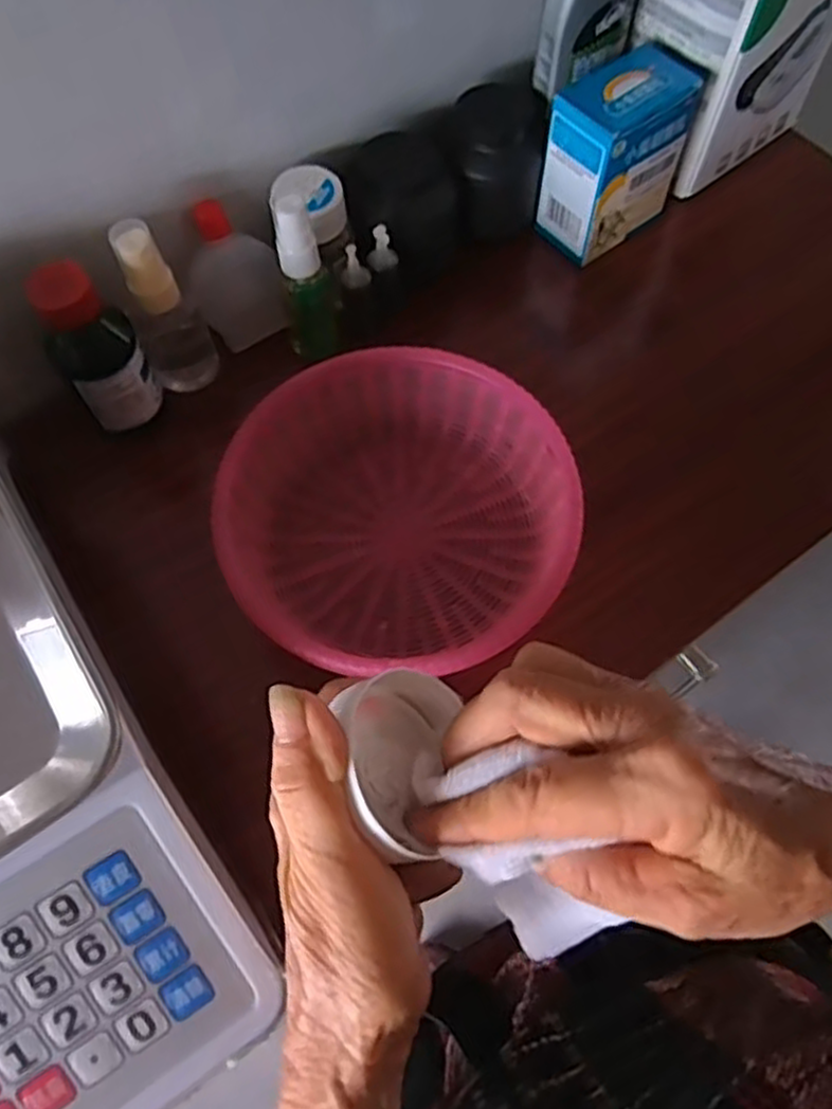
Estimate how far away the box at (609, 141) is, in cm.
45.9
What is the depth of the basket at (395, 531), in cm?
38.5
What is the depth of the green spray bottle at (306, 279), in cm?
41.7
